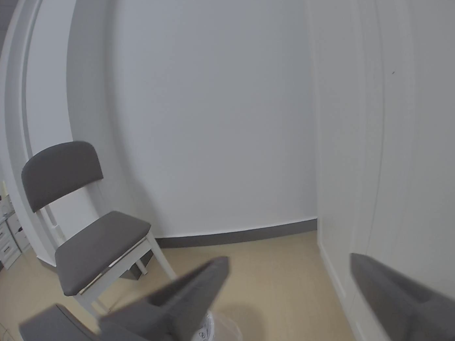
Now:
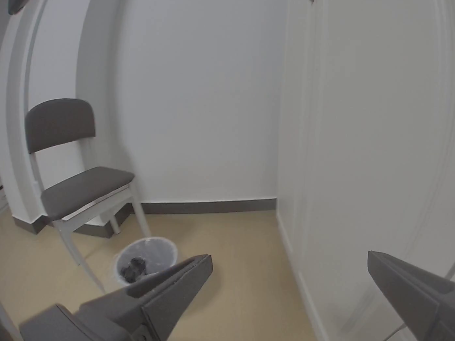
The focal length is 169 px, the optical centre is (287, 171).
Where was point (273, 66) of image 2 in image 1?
[295, 68]
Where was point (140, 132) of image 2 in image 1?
[152, 164]
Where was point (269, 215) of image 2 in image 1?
[309, 238]
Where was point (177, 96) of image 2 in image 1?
[187, 118]
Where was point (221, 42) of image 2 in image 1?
[228, 48]
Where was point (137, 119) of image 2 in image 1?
[146, 150]
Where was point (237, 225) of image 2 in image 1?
[273, 256]
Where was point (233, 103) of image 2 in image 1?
[253, 119]
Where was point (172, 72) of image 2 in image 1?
[176, 91]
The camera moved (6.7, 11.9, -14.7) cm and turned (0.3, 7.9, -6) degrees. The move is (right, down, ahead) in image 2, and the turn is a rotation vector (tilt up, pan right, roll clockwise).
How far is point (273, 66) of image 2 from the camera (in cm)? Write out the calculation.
Same point in image 1: (295, 68)
Lens distortion: too large to triangulate
Estimated depth ≈ 87.4 cm
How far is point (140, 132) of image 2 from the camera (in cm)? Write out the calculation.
Same point in image 1: (152, 164)
Lens distortion: too large to triangulate
Estimated depth ≈ 80.4 cm
